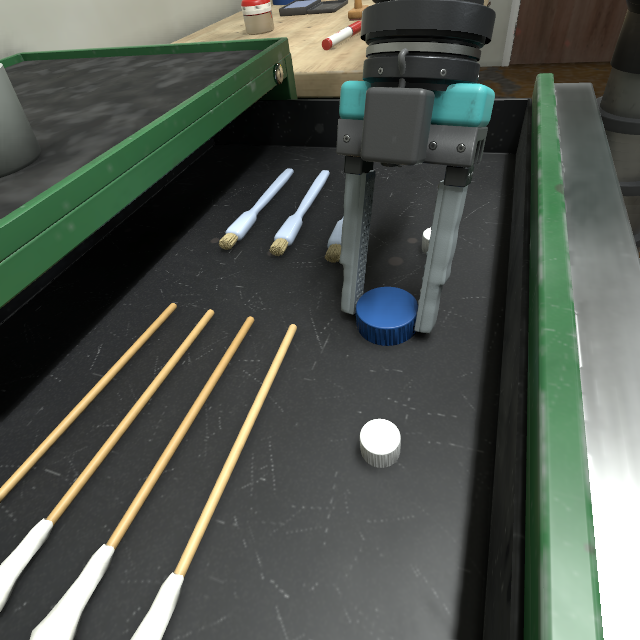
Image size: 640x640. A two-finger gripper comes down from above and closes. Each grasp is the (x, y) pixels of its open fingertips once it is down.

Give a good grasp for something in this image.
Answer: [[290, 209], [318, 211]]

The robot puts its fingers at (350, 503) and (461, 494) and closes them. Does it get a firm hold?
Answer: No

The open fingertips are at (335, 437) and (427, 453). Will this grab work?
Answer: Yes

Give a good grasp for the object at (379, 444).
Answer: [[340, 446], [419, 447]]

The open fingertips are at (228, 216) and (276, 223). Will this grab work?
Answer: Yes

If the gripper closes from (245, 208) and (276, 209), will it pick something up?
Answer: Yes

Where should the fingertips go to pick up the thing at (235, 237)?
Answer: [[236, 212], [278, 214]]

